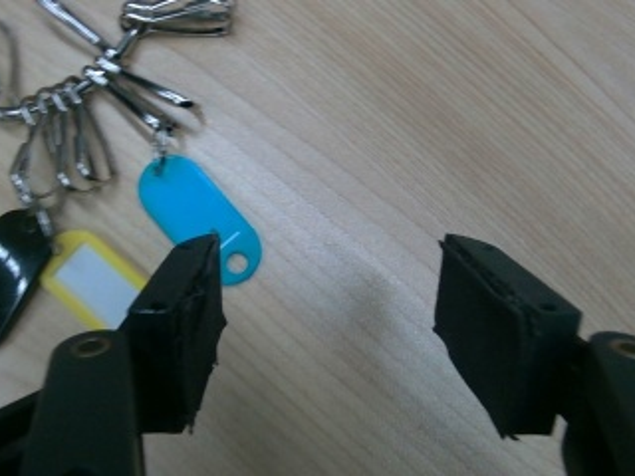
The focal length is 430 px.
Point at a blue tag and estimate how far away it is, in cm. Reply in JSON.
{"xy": [187, 205], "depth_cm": 13.9}
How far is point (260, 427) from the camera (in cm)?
13.0
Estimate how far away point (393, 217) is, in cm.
14.4
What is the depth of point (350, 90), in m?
0.15
